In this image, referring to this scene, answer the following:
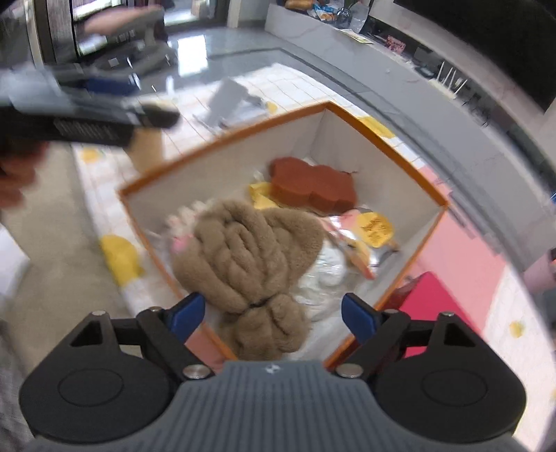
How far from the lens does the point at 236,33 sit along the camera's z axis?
178.0 centimetres

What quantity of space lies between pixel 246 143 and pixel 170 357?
0.246m

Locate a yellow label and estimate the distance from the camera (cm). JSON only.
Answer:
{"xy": [371, 229], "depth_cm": 29.1}

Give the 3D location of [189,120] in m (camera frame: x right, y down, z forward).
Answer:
(-0.153, -0.202, 0.414)

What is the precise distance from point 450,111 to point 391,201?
141.4 centimetres

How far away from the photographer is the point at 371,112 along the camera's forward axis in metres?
1.370

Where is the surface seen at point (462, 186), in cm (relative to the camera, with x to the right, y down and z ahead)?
(108.3, -27.7, 120.2)

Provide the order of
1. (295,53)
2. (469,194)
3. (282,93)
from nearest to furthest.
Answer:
(282,93)
(469,194)
(295,53)

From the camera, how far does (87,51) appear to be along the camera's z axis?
3.771 feet

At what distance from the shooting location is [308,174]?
0.335 m

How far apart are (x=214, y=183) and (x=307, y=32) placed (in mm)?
2070

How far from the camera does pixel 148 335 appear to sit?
67 millimetres

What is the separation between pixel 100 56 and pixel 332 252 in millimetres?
2115

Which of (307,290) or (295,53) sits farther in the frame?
(295,53)

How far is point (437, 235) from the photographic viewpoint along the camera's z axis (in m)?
0.384

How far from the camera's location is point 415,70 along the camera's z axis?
125.2 cm

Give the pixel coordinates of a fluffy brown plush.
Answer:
(250, 257)

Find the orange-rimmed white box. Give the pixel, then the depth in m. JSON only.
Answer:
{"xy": [383, 169], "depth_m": 0.299}

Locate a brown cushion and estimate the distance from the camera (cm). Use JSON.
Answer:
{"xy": [314, 187], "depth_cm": 32.3}

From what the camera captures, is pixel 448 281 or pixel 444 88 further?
pixel 444 88

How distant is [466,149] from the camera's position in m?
1.199
